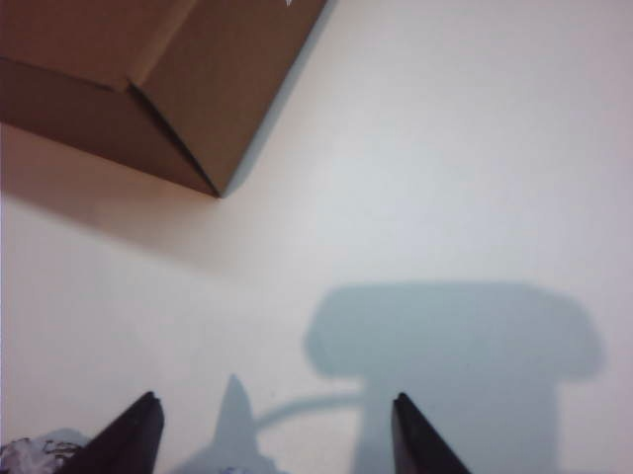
I want to touch the box @ (161, 88). How should I move, in my own frame? Spell it out. Answer: left three centimetres, then up five centimetres, then forward five centimetres
